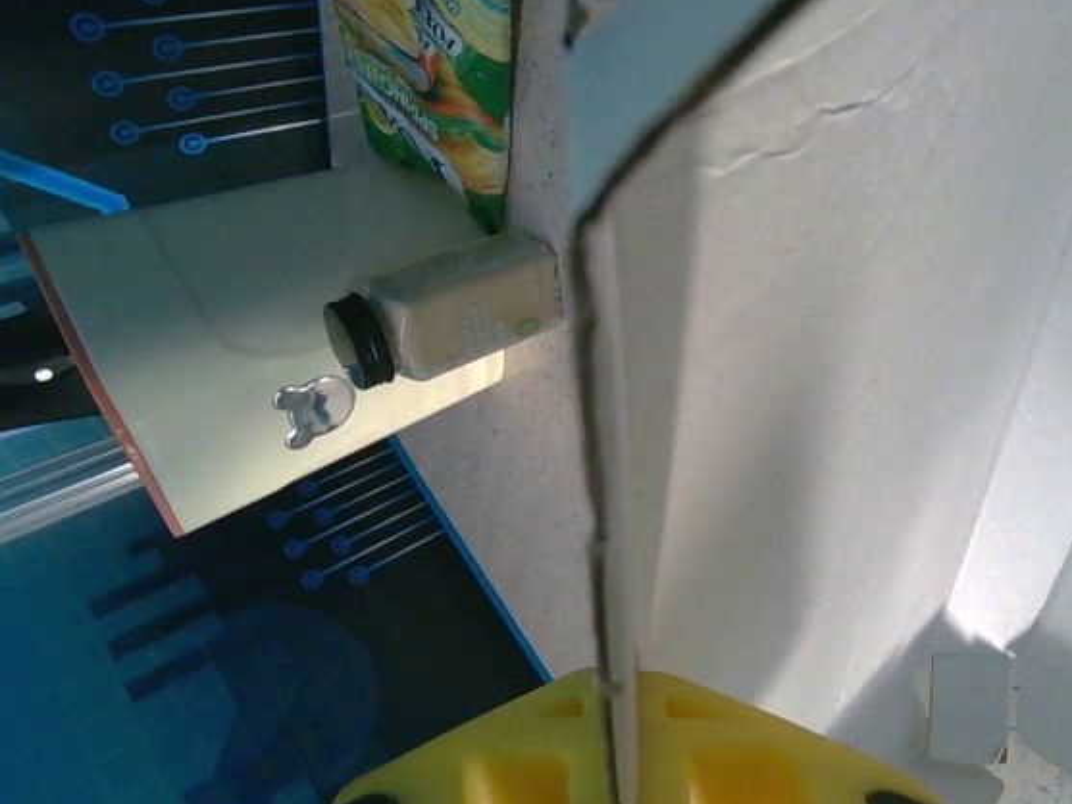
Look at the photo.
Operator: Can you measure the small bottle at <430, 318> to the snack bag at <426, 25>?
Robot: 11.9 cm
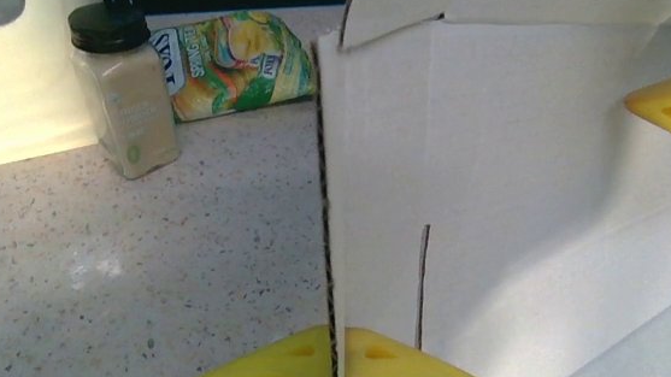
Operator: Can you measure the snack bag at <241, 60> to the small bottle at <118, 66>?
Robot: 13.3 cm
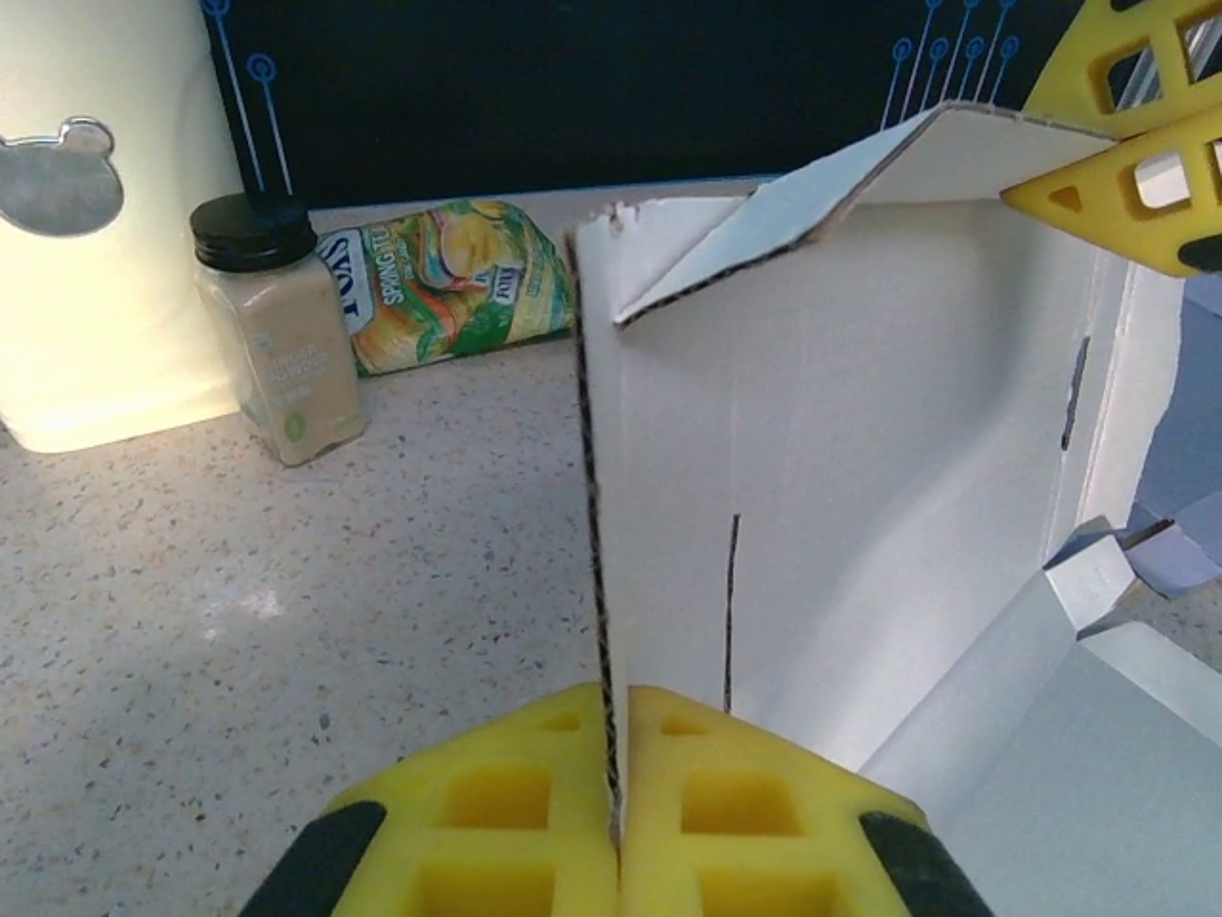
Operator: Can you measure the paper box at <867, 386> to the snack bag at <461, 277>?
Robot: 30.2 cm
